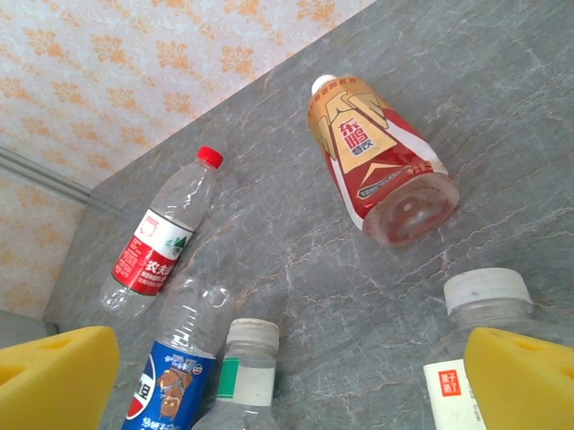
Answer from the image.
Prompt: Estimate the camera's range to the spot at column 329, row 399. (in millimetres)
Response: approximately 244 millimetres

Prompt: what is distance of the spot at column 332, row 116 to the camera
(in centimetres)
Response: approximately 28 centimetres

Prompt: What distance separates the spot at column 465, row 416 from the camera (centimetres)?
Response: approximately 15 centimetres

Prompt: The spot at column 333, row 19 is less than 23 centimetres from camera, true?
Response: no

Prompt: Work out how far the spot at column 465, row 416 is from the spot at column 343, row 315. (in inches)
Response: approximately 5 inches

